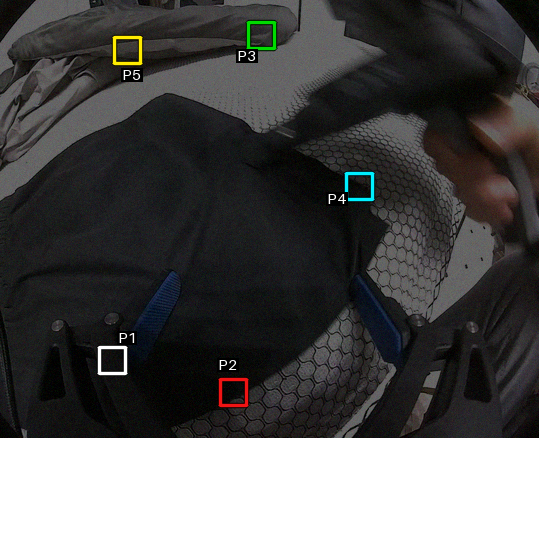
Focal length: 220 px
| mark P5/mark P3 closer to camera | Mark P5. |
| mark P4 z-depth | 6.6in. |
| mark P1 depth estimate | 1.8in. |
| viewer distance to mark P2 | 3.9in. |
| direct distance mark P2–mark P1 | 3.3in. |
